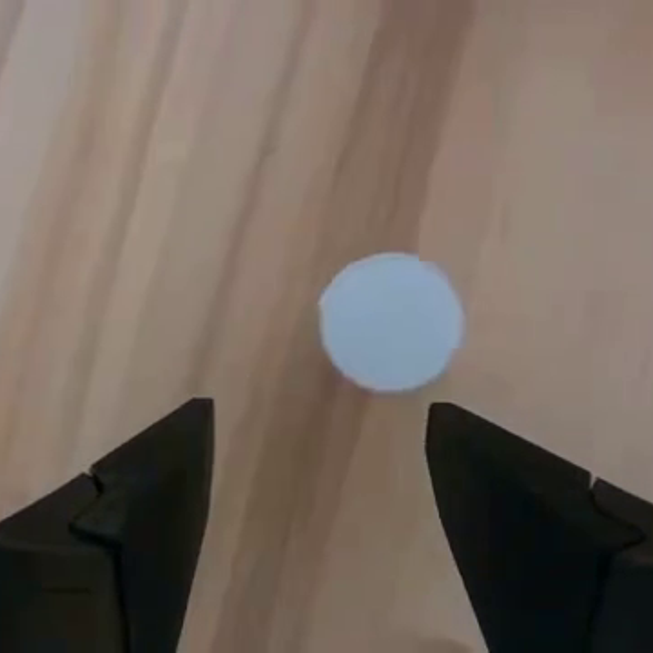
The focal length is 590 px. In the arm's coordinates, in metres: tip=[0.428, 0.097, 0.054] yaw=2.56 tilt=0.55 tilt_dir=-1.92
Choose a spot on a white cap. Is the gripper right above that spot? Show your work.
White cap: pixel (389, 305)
Going straight down, the gripper lands at: (344, 436)
Offset right in the picture ~ 0.011 m
Offset up in the picture ~ 0.023 m
Picture right, in the arm's axes = (cos(yaw), sin(yaw)) = (cos(2.56), sin(2.56)) = (-0.836, 0.549)
Picture up, in the arm's axes = (-sin(yaw), cos(yaw)) = (-0.549, -0.836)
Move = offset right * picture right + offset up * picture up = 0.011 * (-0.836, 0.549) + 0.023 * (-0.549, -0.836) = (-0.022, -0.013) m
New position = tip + move = (0.428, 0.097) + (-0.022, -0.013) = (0.406, 0.084) m
Length of the move = sqrt((-0.022)**2 + (-0.013)**2) = 0.026 m
Lined up (within 0.02 m)? 0.026 >= 0.02, so no
